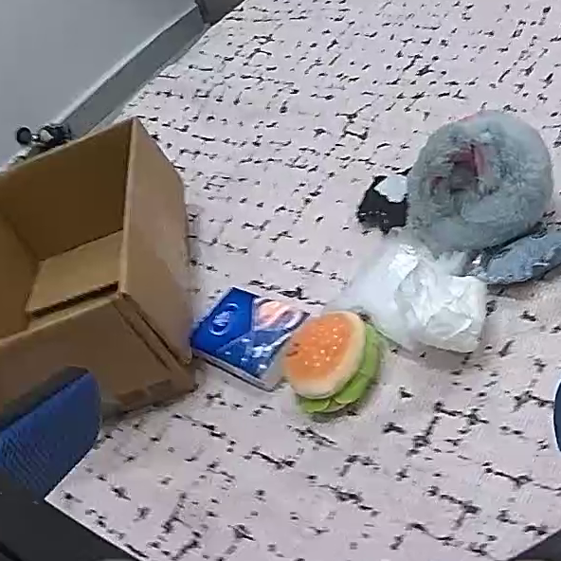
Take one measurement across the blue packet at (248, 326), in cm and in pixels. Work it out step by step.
Real size: about 5.4 cm
Edges: (229, 373), (262, 296)
Size in pixels = sqrt((262 - 229)^2 + (373 - 296)^2) = 84 px
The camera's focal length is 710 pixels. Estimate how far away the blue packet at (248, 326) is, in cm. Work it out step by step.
Depth = focal length * real size / size in pixels = 710 * 5.4 / 84 = 45.6 cm
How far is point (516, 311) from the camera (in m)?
0.377
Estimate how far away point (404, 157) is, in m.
0.529
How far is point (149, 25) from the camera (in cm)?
183.4
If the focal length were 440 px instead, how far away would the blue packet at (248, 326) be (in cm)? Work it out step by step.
Depth = focal length * real size / size in pixels = 440 * 5.4 / 84 = 28.3 cm
